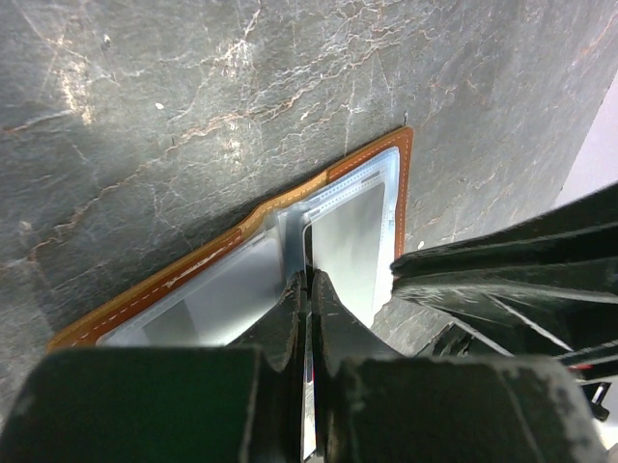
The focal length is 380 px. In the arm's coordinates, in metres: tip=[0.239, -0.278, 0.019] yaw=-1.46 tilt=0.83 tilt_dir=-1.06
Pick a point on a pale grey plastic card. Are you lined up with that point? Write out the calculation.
Pale grey plastic card: at (349, 216)
Going straight down, the gripper lands at: (288, 268)
Error right in the image ≈ 0.031 m
Error up in the image ≈ 0.015 m
Image right, in the arm's axes = (cos(yaw), sin(yaw)) = (cos(-1.46), sin(-1.46)) = (0.111, -0.994)
Image up, in the arm's axes = (-sin(yaw), cos(yaw)) = (0.994, 0.111)
Move = error right · image right + error up · image up = 0.031 · (0.111, -0.994) + 0.015 · (0.994, 0.111) = (0.018, -0.029) m
Goal = tip + move = (0.239, -0.278) + (0.018, -0.029) = (0.257, -0.307) m
Length of the move = √(0.018² + (-0.029)²) = 0.034 m
Lined up (within 0.02 m)? 0.034 ≥ 0.02, so no
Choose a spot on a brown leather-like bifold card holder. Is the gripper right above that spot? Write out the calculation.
Brown leather-like bifold card holder: at (136, 318)
Going straight down, the gripper lands at: (288, 268)
Error right in the image ≈ -0.061 m
Error up in the image ≈ 0.018 m (measured parallel to the ground, though from here the point appears below the landing spot)
Image right, in the arm's axes = (cos(yaw), sin(yaw)) = (cos(-1.46), sin(-1.46)) = (0.111, -0.994)
Image up, in the arm's axes = (-sin(yaw), cos(yaw)) = (0.994, 0.111)
Move = error right · image right + error up · image up = -0.061 · (0.111, -0.994) + 0.018 · (0.994, 0.111) = (0.011, 0.063) m
Goal = tip + move = (0.239, -0.278) + (0.011, 0.063) = (0.250, -0.215) m
Length of the move = √(0.011² + 0.063²) = 0.064 m
Lined up (within 0.02 m)? 0.064 ≥ 0.02, so no
